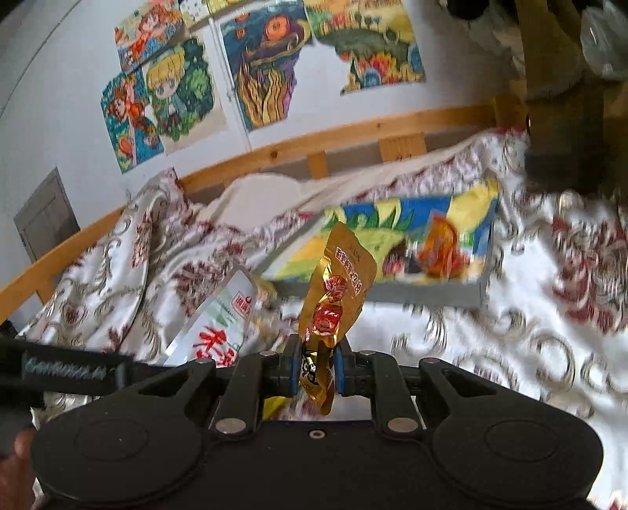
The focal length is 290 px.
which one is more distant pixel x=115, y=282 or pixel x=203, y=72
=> Pixel x=203, y=72 is the more distant one.
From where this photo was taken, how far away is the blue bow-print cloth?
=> I'd need a view that shows the blue bow-print cloth, and this one doesn't.
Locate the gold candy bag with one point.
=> x=337, y=290
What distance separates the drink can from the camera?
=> I can't spot any drink can.
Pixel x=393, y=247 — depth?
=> Roughly 41.9 cm.
